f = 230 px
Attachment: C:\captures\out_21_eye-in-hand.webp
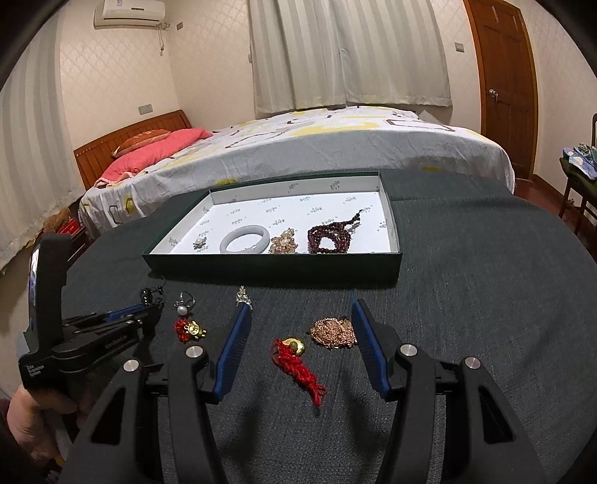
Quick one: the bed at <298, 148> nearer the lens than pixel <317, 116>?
yes
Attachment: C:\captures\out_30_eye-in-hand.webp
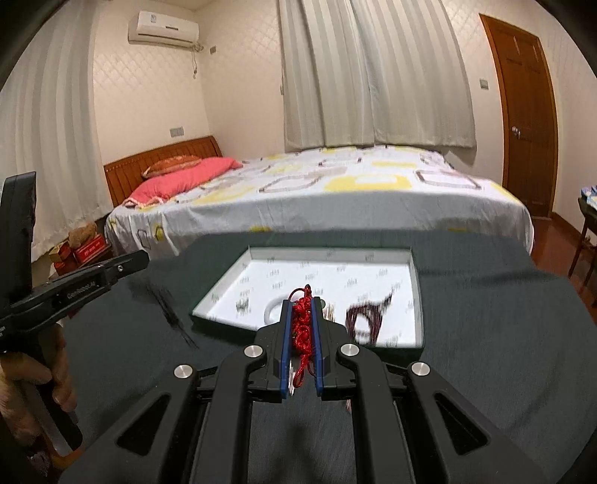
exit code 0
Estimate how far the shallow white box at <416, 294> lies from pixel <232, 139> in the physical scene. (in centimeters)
237.5 centimetres
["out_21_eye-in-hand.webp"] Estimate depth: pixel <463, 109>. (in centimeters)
133.6 centimetres
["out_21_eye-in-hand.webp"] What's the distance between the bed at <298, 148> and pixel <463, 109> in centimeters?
189.7 centimetres
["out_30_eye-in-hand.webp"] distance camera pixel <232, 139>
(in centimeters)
212.6 centimetres
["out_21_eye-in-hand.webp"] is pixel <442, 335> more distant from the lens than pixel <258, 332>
no
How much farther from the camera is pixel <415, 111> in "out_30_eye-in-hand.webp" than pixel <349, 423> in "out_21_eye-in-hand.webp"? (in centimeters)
129.3 centimetres
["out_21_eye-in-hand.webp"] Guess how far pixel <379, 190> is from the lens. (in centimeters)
35.4 centimetres
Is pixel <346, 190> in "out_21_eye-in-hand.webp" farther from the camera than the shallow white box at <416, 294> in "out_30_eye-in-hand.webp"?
yes
